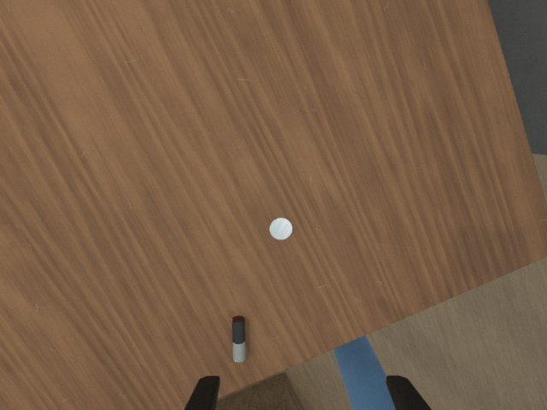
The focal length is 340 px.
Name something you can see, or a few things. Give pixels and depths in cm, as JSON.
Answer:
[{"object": "coin", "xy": [280, 228], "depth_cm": 36.1}, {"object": "battery", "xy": [238, 338], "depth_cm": 37.3}]

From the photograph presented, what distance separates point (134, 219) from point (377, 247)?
263 millimetres

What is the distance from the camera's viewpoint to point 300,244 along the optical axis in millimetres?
368

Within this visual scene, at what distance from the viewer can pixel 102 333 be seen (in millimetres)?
381

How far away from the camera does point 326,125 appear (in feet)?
1.12

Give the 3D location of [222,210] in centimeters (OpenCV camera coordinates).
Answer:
(-5.4, 0.6, 35.7)

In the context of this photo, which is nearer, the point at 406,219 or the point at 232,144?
the point at 232,144

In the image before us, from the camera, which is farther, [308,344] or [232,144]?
[308,344]

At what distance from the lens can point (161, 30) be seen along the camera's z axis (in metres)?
0.32

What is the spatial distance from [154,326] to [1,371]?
184 mm

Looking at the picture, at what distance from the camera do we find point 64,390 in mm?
394

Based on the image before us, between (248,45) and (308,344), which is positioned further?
(308,344)

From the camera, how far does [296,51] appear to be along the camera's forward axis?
1.072 ft

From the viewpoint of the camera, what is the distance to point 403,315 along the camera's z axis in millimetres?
391

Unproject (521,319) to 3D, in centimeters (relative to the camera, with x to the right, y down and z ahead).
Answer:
(108.8, 50.4, 148.0)

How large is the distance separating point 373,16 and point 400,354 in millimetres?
1512

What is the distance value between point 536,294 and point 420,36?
159.8 cm

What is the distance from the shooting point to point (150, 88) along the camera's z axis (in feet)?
1.08
